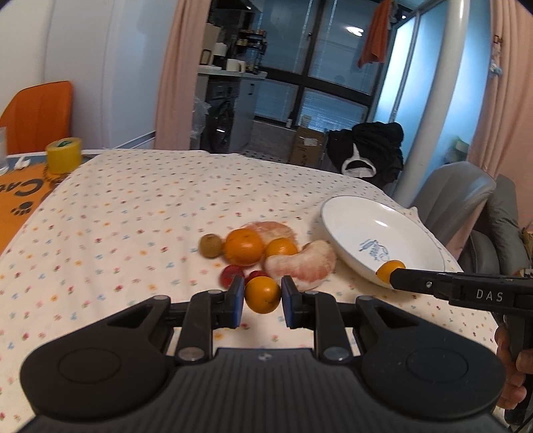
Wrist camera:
Operator: In pixel coordinates with the origin at the top-left and y increasing downward, which has the larger y value: the yellow tape roll or the small round orange fruit at (243, 247)?
[1] the yellow tape roll
[2] the small round orange fruit
Robot: 2
Operator: If a finger tracing straight across the picture must touch the brownish-green fruit at (210, 247) before the yellow tape roll, does it start from the right or left?
[1] right
[2] left
Robot: 1
Operator: Suppose the arm on whichever side of the frame is closer handles the yellow tape roll. Is that the right-side arm?
[1] no
[2] yes
Robot: 1
Operator: If the picture were flipped upside down, would the yellow tape roll be below the brownish-green fruit at (210, 247)?
[1] no
[2] yes
Robot: 2
